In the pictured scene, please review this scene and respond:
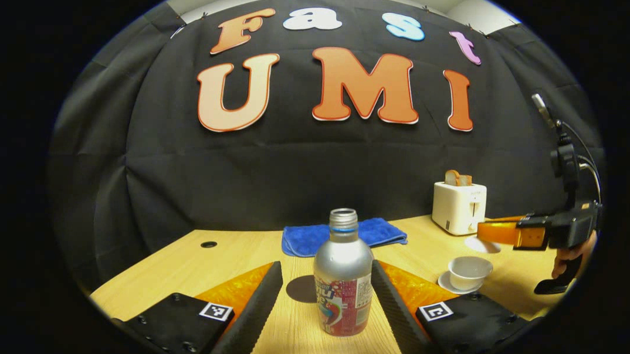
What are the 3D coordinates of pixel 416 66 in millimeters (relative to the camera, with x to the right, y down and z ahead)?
(369, -476, 508)

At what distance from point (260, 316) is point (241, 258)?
36.9 cm

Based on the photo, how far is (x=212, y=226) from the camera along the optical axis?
558 millimetres

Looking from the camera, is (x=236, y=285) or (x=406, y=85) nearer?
(x=236, y=285)

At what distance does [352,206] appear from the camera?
58.4cm

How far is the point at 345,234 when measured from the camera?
0.151m

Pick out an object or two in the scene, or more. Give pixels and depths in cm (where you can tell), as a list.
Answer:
- folded blue cloth (307, 240): 45.1 cm
- dark round coaster (301, 289): 26.7 cm
- teacup (470, 272)
- water bottle (342, 273)
- white toaster (459, 206): 40.5 cm

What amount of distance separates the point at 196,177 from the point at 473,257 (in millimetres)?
737

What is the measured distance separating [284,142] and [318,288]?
455 mm

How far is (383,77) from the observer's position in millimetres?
519

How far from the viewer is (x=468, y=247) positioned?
323 millimetres

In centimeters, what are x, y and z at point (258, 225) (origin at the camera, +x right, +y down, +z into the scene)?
(-18.2, 17.5, 56.8)

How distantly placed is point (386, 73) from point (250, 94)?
453mm

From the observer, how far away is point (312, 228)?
0.521 m

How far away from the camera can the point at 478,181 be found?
583mm

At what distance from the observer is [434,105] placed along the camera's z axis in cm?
53.1

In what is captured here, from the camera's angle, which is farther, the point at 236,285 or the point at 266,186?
the point at 266,186
